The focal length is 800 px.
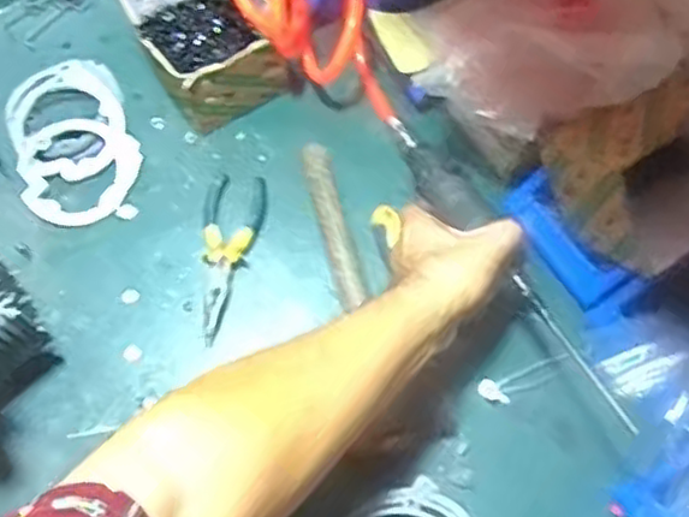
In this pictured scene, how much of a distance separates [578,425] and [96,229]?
1.513 ft

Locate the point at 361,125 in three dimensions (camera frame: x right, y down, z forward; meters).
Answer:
(0.016, -0.133, 0.787)

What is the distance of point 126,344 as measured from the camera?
2.345 feet

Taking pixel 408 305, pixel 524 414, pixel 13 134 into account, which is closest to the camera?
pixel 408 305

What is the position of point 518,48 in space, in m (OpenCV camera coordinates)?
(0.130, -0.158, 0.593)

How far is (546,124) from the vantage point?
65.9 cm

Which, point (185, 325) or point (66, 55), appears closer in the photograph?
point (185, 325)

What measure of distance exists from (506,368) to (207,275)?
27.2 cm

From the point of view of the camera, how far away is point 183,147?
0.77 meters

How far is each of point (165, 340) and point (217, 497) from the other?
35.2 cm

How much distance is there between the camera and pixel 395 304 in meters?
0.53

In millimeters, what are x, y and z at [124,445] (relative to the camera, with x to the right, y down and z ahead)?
(-102, 86, 378)

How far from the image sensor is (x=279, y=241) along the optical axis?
74.3 centimetres

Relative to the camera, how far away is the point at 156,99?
0.80 m

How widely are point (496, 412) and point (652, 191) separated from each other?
0.24m

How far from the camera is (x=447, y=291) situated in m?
0.56

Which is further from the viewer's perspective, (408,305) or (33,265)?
(33,265)

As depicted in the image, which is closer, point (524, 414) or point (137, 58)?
point (524, 414)

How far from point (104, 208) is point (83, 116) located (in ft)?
0.33

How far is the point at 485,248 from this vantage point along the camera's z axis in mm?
592

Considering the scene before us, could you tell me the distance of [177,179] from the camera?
2.494 ft

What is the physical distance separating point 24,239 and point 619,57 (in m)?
0.53

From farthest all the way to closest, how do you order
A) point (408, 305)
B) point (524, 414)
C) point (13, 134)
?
point (13, 134) → point (524, 414) → point (408, 305)
